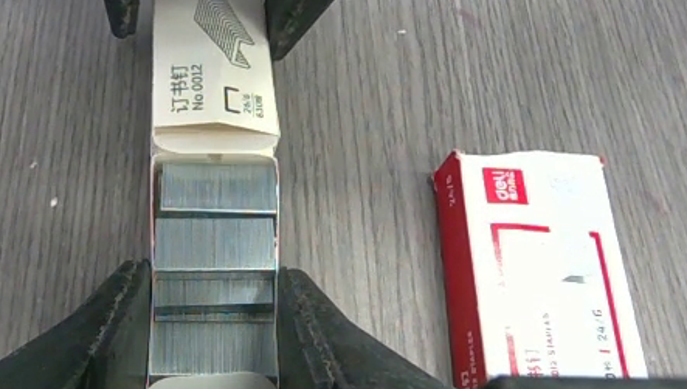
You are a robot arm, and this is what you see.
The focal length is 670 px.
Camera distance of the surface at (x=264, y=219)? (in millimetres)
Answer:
148mm
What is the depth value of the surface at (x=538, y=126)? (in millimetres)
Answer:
199mm
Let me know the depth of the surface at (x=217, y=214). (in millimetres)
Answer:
145mm
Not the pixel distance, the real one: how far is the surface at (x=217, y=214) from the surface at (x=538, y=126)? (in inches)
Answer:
3.9in
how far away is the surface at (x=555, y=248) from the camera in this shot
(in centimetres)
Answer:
16.3cm
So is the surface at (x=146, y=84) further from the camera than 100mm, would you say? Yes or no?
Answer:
Yes
